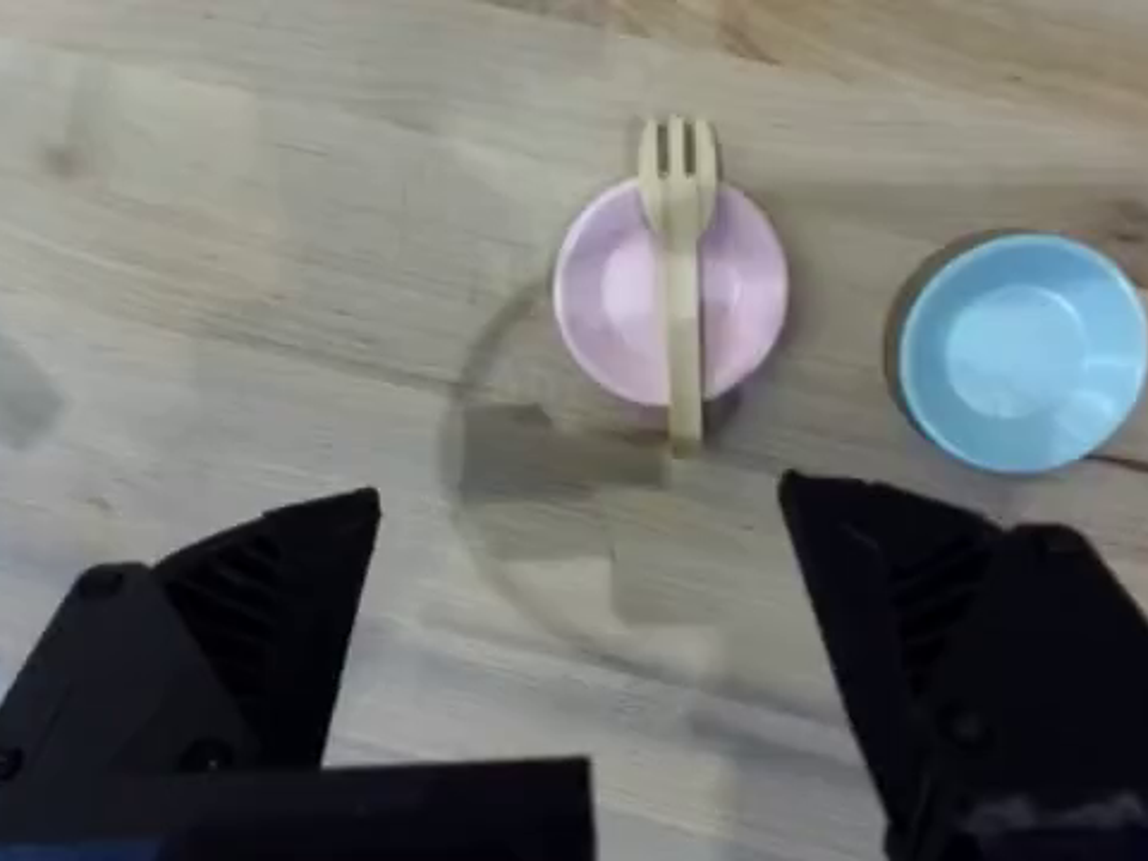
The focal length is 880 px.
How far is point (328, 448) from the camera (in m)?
0.331
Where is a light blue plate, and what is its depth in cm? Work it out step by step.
Pixel: (1022, 352)
Edge pixels: (1017, 230), (1017, 474)
Apparent span = 474 - 230 = 244 px
Real span ≈ 8.1 cm
Depth = focal length * real span / apparent span = 880 * 8.1 / 244 = 29.2 cm
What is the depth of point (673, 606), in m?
0.327
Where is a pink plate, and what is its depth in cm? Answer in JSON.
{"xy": [618, 302], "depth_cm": 30.5}
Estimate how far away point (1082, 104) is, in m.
0.285
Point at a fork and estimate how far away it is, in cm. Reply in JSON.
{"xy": [680, 271], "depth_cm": 29.8}
